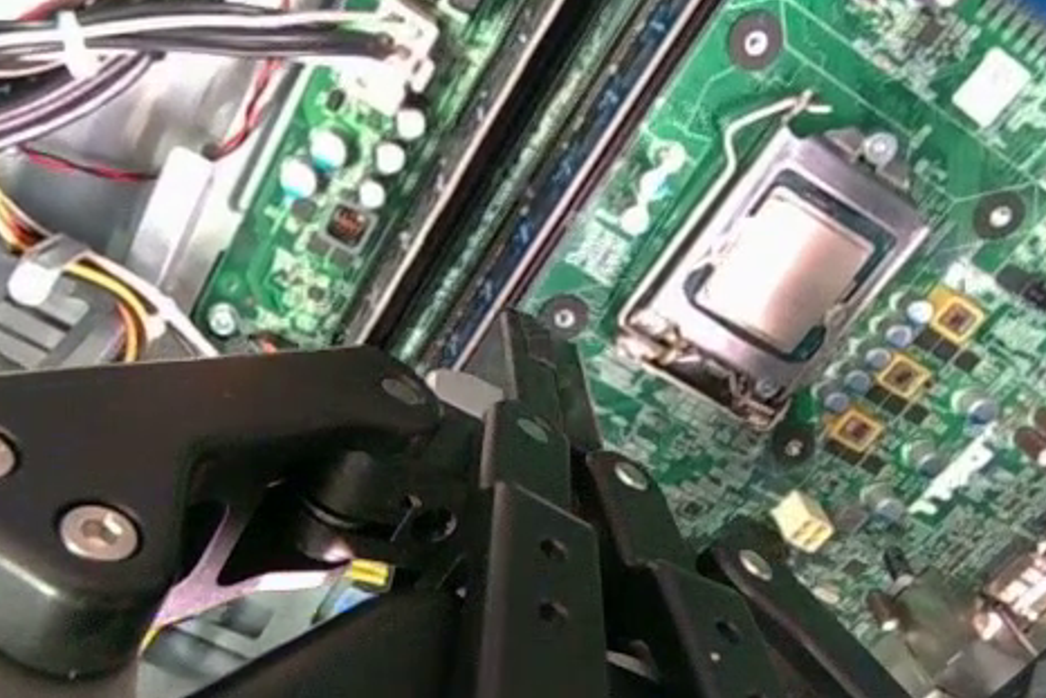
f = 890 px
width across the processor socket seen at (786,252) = 6.6 cm
